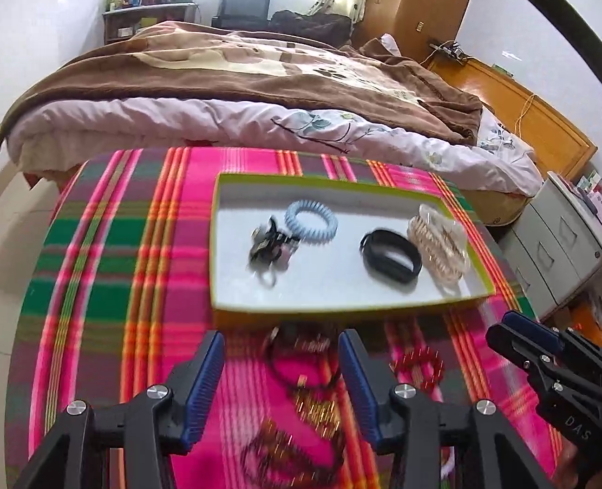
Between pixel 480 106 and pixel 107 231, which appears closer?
pixel 107 231

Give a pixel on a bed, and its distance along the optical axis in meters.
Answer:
(239,90), 0.613 meters

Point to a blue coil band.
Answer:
[310, 221]

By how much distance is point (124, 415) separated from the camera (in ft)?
0.202

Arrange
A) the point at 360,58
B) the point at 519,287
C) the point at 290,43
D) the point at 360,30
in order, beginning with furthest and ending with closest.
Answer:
the point at 360,30, the point at 360,58, the point at 290,43, the point at 519,287

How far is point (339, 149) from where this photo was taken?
63.9cm

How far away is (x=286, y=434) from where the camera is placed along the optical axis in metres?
0.154

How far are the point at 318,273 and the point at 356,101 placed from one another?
29.95 inches

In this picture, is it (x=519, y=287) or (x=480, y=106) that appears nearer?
(x=519, y=287)

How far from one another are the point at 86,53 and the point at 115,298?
0.908 metres

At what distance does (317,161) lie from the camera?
38.4 cm

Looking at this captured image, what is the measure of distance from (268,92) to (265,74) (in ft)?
0.621

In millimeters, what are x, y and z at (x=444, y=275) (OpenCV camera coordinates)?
(154, 31, 279)

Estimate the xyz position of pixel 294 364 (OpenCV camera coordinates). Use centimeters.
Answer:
(-0.4, 8.6, 19.3)

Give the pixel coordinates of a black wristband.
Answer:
[390, 255]

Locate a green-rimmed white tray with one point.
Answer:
[225,304]

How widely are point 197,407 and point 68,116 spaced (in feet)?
2.218

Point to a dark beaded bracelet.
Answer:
[286, 461]

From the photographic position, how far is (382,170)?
416 millimetres

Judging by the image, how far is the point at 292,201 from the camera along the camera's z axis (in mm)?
303

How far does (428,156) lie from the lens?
720 mm

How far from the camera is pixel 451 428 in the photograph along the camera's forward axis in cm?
6.1

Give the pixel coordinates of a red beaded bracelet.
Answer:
(418, 366)
